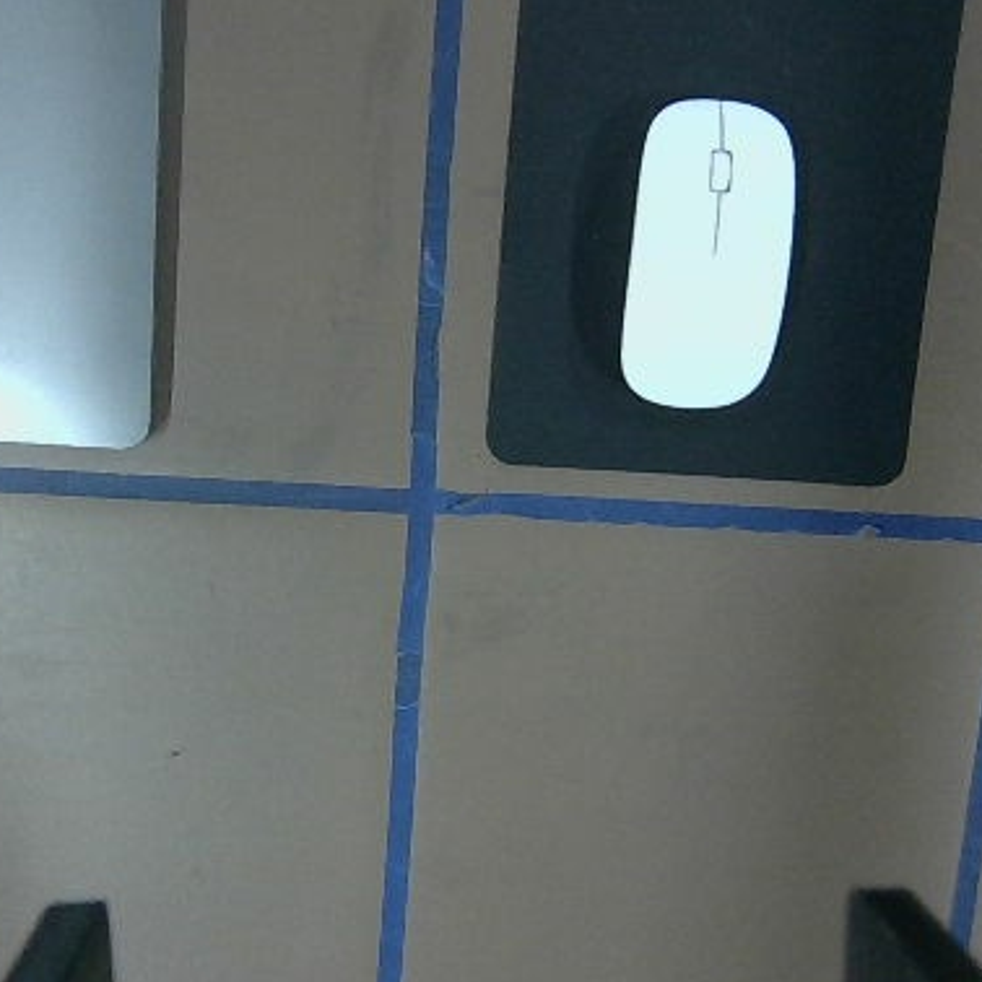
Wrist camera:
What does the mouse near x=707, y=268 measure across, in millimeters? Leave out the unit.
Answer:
57
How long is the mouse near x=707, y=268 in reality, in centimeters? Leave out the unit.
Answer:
11
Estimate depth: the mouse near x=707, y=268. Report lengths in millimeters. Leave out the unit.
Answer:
440
